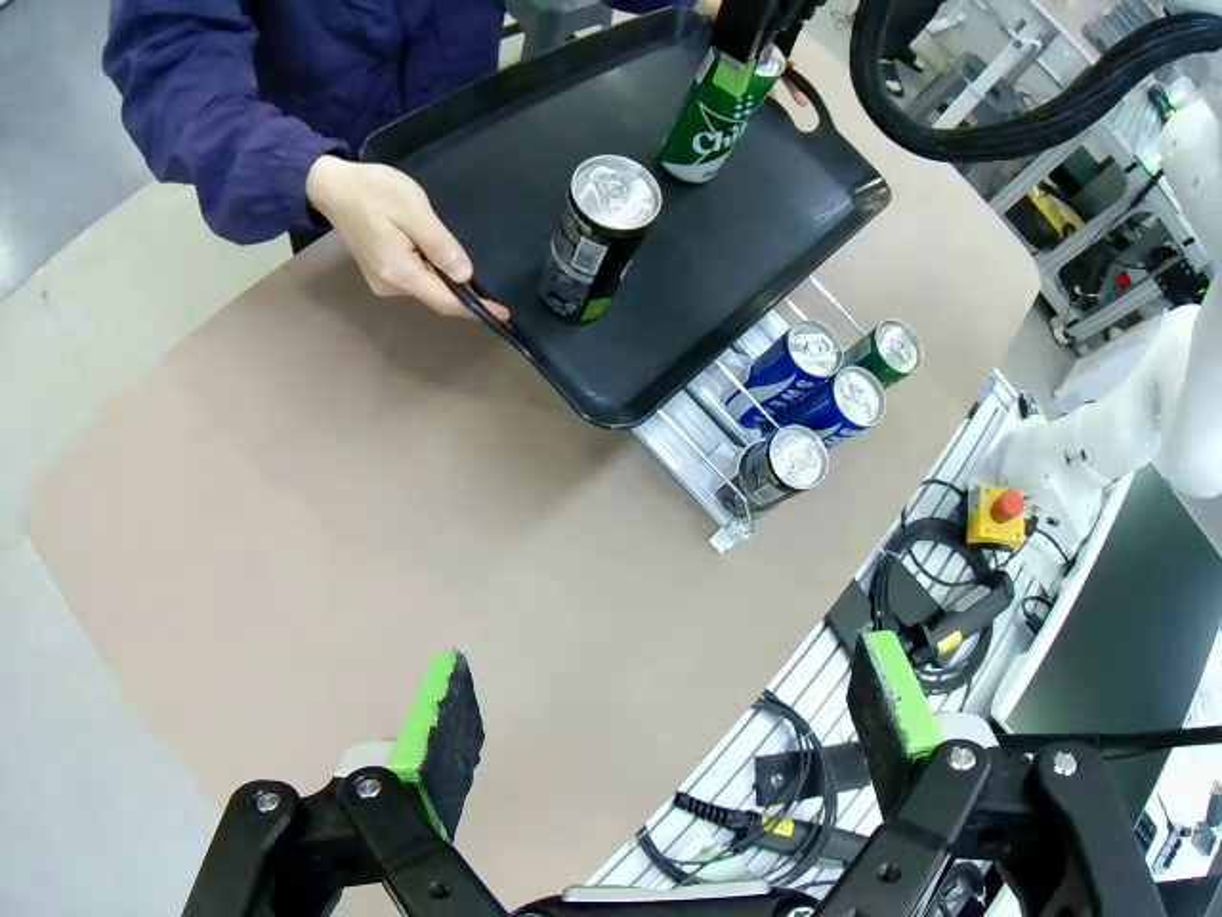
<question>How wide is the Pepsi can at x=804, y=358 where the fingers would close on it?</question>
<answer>Side to side, the width of the Pepsi can at x=804, y=358 is about 5.0 cm.</answer>
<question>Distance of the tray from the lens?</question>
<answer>The camera sees the tray at a depth of 51.0 cm.</answer>
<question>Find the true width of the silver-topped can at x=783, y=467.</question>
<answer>A grasp on the silver-topped can at x=783, y=467 requires a jaw opening of about 5.1 cm.</answer>
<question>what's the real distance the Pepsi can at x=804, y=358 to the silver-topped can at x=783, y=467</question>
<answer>Straight-line distance, the Pepsi can at x=804, y=358 to the silver-topped can at x=783, y=467: 9.0 cm.</answer>
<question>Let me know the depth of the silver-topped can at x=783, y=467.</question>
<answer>From where the picture was taken, the silver-topped can at x=783, y=467 is about 52.1 cm away.</answer>
